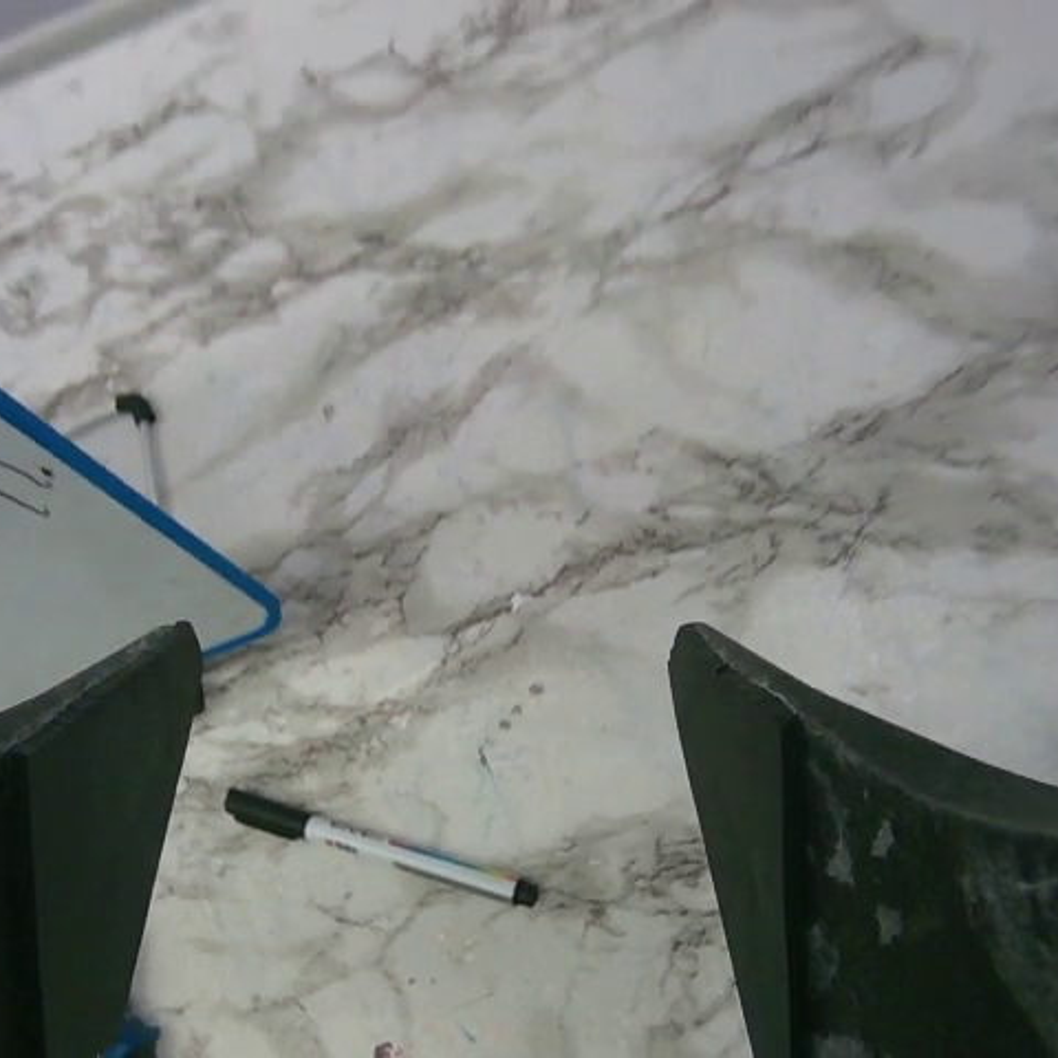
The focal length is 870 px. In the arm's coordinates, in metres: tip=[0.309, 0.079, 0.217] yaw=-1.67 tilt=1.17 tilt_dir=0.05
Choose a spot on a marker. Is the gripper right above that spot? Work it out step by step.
Marker: at (382, 847)
Going straight down, the gripper lands at: (633, 720)
Error right in the image ~ -0.105 m
Error up in the image ~ -0.048 m
Image right, in the arm's axes = (cos(yaw), sin(yaw)) = (cos(-1.67), sin(-1.67)) = (-0.099, -0.995)
Image up, in the arm's axes = (-sin(yaw), cos(yaw)) = (0.995, -0.099)
Move = error right * image right + error up * image up = -0.105 * (-0.099, -0.995) + (-0.048) * (0.995, -0.099) = (-0.037, 0.109) m
New position = tip + move = (0.309, 0.079) + (-0.037, 0.109) = (0.272, 0.188) m
Distance to move = sqrt((-0.037)**2 + 0.109**2) = 0.115 m
Lined up (within 0.02 m)? 0.115 >= 0.02, so no
